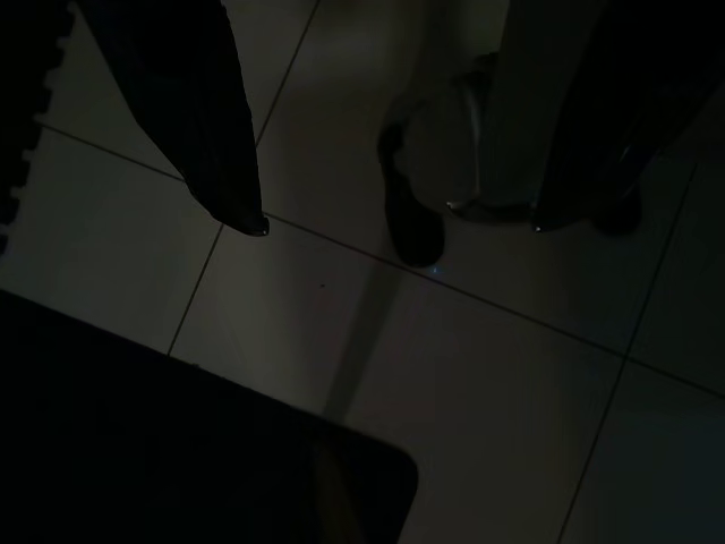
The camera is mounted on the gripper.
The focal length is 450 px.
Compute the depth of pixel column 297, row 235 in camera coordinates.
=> About 624 mm.
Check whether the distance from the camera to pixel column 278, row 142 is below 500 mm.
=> no
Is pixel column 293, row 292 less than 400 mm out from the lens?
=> no
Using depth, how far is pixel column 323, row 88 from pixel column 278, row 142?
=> Looks like 97 mm.
